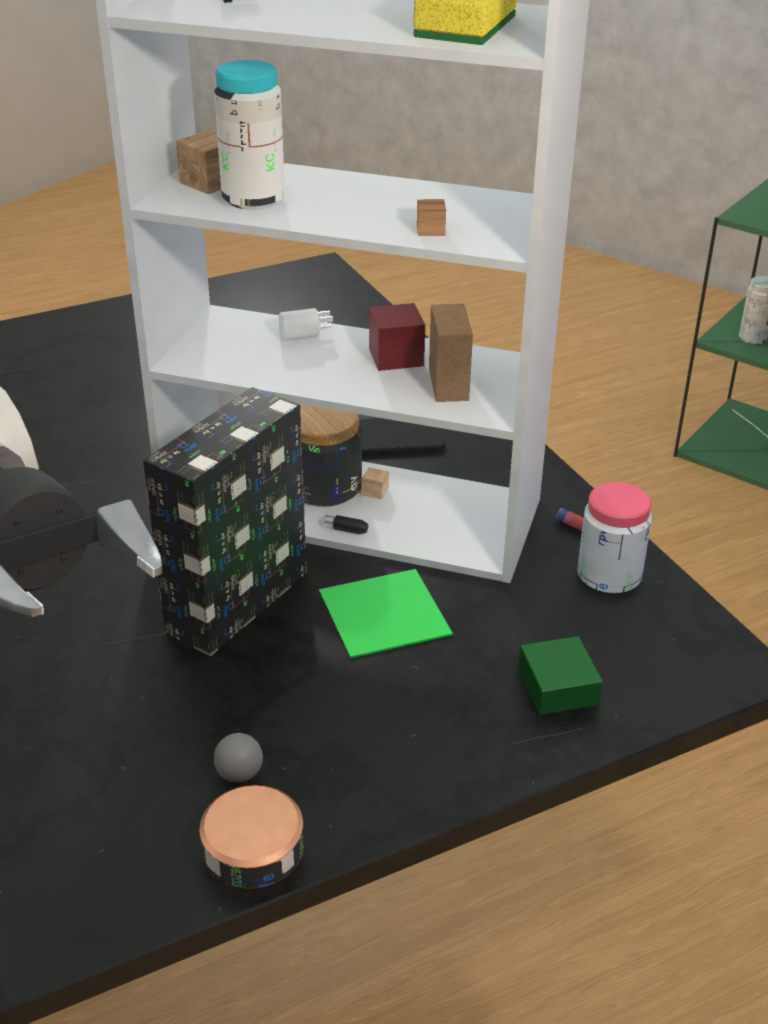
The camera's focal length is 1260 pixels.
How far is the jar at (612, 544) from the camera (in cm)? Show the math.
Actual size ≈ 11.6 cm
Edge pixels: (605, 592), (623, 483)
Apparent size = √((623 - 605)² + (592 - 483)²) = 110 px
Depth = focal length · actual size / apparent size = 1260 · 11.6 / 110 = 132.9 cm
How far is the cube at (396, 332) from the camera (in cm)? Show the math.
Actual size ≈ 6.7 cm
Edge pixels: (394, 305), (400, 368)
Apparent size = √((400 - 394)² + (368 - 305)²) = 63 px
Depth = focal length · actual size / apparent size = 1260 · 6.7 / 63 = 134.0 cm
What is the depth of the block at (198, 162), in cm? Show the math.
Actual size ≈ 5.5 cm
Edge pixels: (196, 134), (200, 190)
Apparent size = √((200 - 196)² + (190 - 134)²) = 56 px
Depth = focal length · actual size / apparent size = 1260 · 5.5 / 56 = 123.8 cm
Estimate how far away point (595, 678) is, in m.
1.180
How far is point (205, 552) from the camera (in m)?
1.175
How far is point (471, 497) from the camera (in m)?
1.450
